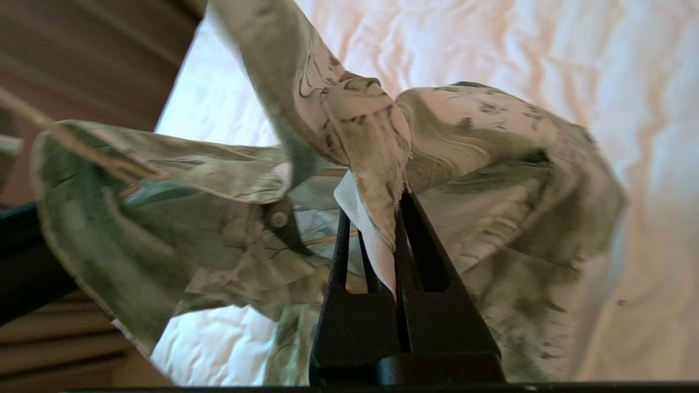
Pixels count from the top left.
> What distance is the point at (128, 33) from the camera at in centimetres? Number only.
133
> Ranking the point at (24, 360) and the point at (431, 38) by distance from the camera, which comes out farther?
point at (24, 360)
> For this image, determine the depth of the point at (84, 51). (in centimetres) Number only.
124
